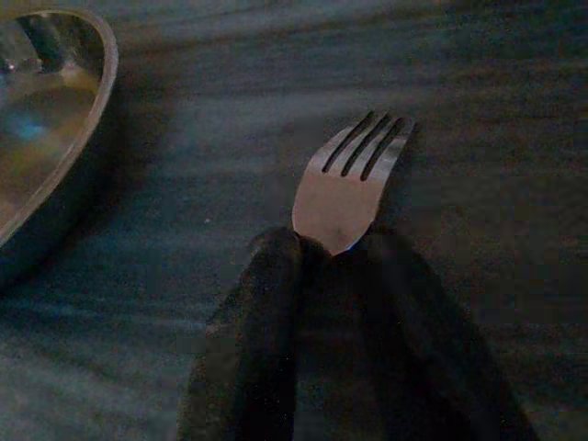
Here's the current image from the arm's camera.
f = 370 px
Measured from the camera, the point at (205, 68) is 6.1 in away.
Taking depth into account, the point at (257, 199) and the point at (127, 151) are 2.5 in apart.
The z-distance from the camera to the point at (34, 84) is 6.8 in.
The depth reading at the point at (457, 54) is 4.9 in.
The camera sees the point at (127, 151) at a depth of 5.6 in.
